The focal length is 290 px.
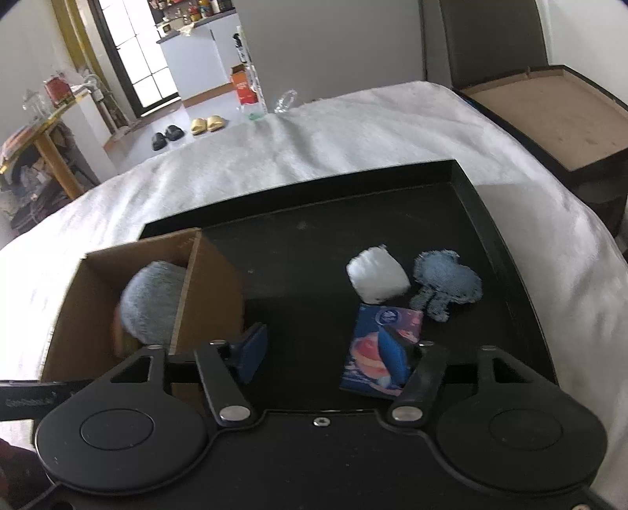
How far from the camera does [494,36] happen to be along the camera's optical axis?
1.516ft

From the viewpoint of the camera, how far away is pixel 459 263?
0.811ft

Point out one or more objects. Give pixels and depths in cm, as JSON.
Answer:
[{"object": "blue packet", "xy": [364, 355], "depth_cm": 19.5}]

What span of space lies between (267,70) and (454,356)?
4.807 ft

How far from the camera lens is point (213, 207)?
12.79 inches

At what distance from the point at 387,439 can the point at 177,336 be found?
13.7 cm

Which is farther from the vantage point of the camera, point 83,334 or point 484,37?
point 484,37

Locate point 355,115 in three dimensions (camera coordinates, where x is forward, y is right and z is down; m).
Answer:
(0.466, 0.058, -0.250)

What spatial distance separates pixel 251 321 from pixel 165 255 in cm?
9.4

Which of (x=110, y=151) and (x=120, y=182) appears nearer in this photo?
(x=120, y=182)

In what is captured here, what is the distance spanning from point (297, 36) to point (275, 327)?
1.376 metres

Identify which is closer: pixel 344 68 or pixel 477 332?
pixel 477 332

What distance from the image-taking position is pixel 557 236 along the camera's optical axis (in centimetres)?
23.0

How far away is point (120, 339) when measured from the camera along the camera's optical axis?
0.205 meters

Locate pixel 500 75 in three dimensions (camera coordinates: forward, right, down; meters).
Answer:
(0.467, 0.400, -0.411)

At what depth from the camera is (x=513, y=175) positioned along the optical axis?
0.304 meters

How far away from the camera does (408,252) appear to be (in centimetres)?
26.4

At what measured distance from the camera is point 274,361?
22.2cm
